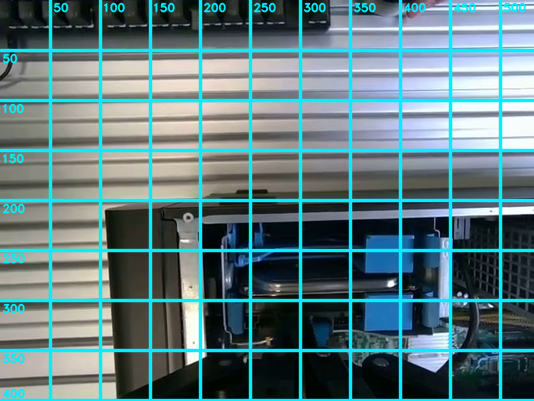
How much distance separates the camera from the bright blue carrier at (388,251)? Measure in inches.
6.9 inches.
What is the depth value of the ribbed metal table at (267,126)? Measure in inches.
12.9 inches.
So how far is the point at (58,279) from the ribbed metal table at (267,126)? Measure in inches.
10.3 inches.
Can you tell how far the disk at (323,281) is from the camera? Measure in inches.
7.3 inches.
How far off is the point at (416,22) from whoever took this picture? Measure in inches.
12.8 inches.
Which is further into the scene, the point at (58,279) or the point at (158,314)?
The point at (58,279).
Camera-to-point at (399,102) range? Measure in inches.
13.0 inches.
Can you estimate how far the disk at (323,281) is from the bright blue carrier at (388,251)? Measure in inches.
1.5 inches.
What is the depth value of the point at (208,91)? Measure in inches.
12.7 inches.
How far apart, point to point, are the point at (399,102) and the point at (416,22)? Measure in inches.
3.2 inches.
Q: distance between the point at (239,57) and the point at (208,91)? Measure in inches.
1.8 inches.
